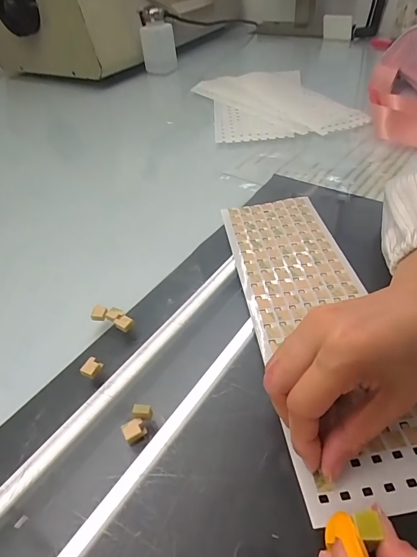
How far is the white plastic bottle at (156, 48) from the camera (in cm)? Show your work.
Opposite edges: (155, 21), (162, 74)
Actual size ≈ 10.4 cm
Size in pixels = √((162 - 155)² + (74 - 21)²) = 53 px
Focal length ≈ 360 px
Depth = focal length · actual size / size in pixels = 360 · 10.4 / 53 = 70.6 cm
